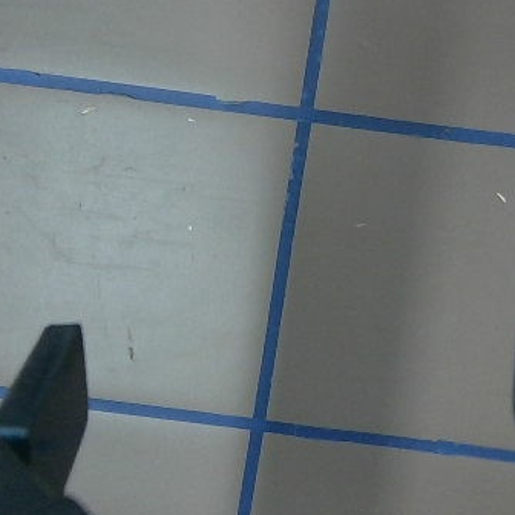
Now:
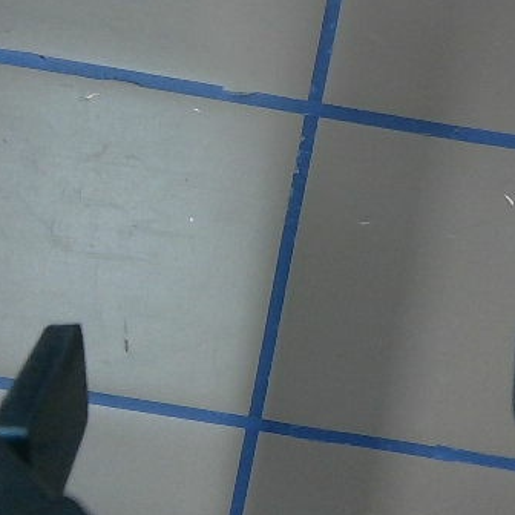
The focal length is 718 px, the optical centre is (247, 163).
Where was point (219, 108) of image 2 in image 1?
[214, 117]
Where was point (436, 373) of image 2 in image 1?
[435, 368]
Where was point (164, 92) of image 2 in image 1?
[159, 104]
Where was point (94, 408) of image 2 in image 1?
[99, 414]
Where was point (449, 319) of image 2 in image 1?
[447, 315]
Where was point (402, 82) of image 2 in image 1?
[392, 85]
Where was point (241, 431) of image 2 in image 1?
[246, 433]
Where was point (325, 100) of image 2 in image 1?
[317, 106]
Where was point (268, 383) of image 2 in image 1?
[272, 384]
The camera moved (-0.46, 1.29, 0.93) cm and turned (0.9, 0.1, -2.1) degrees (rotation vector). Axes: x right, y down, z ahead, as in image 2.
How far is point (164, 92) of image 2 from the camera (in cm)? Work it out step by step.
Match in image 1: (159, 104)
Lens distortion: small
Corrected for the turn = (159, 104) rotated by (-0.9, -0.1, 2.1) degrees = (160, 112)
Disparity in y = 112 - 92 = 20 px
Pixels from centre = 112 - 163 = -51 px
Depth = (focal length * move down - pixels from centre * move ahead) / disparity = (718 * 1.29 - (-51) * 0.93) / 20 = (926.22 - (-47.43)) / 20 = 973.65 / 20 = 48.7 cm
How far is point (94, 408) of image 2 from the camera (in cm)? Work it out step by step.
Match in image 1: (99, 414)
Lens distortion: small
Corrected for the turn = (99, 414) rotated by (-0.9, -0.1, 2.1) degrees = (88, 421)
Disparity in y = 421 - 408 = 13 px
Pixels from centre = 421 - 163 = 258 px
Depth = (focal length * move down - pixels from centre * move ahead) / disparity = (718 * 1.29 - 258 * 0.93) / 13 = (926.22 - 239.94) / 13 = 686.28 / 13 = 52.8 cm
